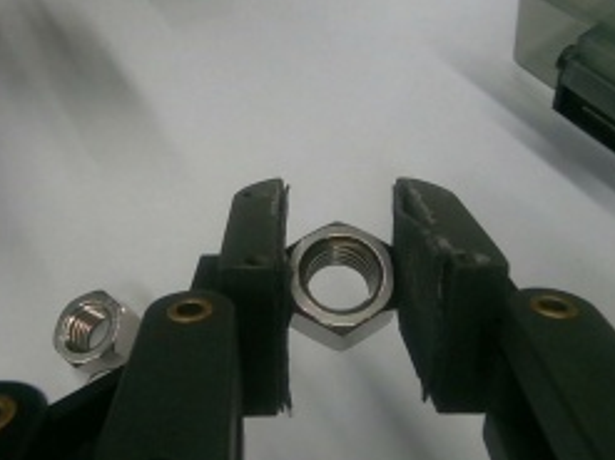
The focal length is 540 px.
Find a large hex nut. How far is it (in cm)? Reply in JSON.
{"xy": [339, 244], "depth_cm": 9.9}
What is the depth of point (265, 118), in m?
0.188
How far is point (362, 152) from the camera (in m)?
0.171
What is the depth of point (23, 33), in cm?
24.6
